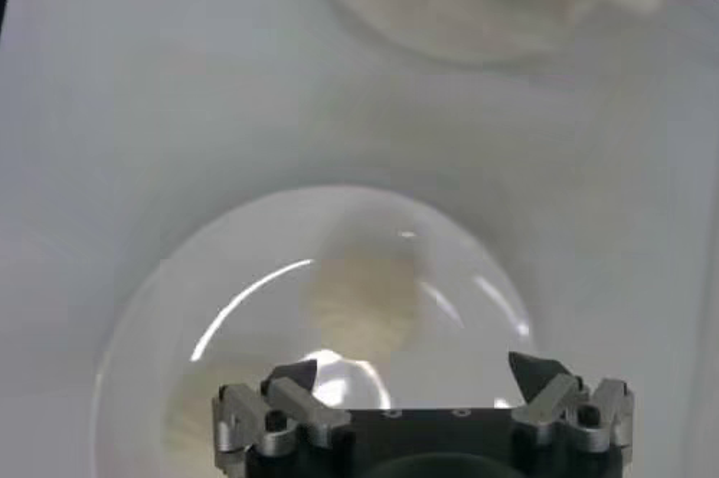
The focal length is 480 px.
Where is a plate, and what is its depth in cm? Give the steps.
Location: (219, 320)
Edge pixels: (95, 410), (494, 261)
Span in pixels = √((494 − 95)² + (410 − 261)²) = 426 px
Physical span ≈ 28.8 cm
Depth = focal length × physical span / span in pixels = 480 × 28.8 / 426 = 32.5 cm
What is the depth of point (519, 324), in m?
0.38
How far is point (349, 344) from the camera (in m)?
0.35
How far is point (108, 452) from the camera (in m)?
0.29
